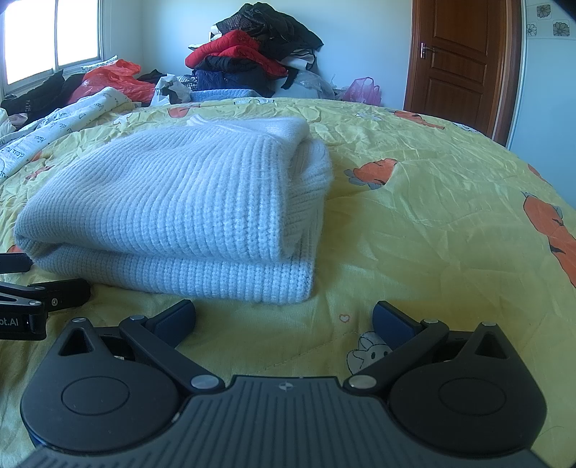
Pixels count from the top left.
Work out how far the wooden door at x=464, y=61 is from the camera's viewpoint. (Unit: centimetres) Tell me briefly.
Roughly 148.6 cm from the viewpoint.

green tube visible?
no

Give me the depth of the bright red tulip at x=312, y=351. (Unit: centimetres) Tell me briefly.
This image doesn't seem to have a bright red tulip in it.

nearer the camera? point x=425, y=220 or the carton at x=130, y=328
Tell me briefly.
No carton in view, so I can't say.

